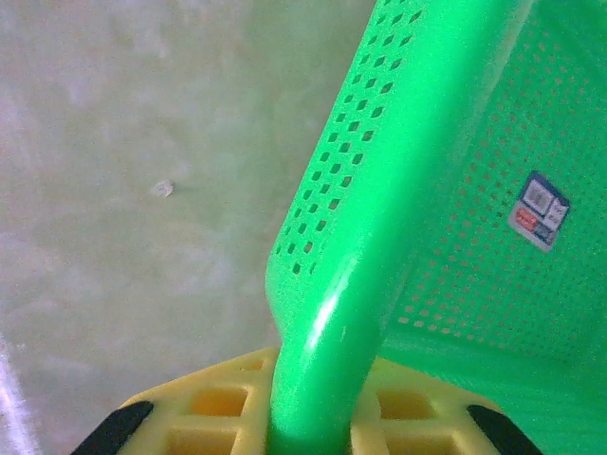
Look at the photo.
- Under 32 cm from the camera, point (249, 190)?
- Yes.
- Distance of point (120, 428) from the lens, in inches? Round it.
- 2 in.
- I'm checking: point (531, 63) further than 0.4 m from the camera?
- No.
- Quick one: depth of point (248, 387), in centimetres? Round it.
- 7 cm.
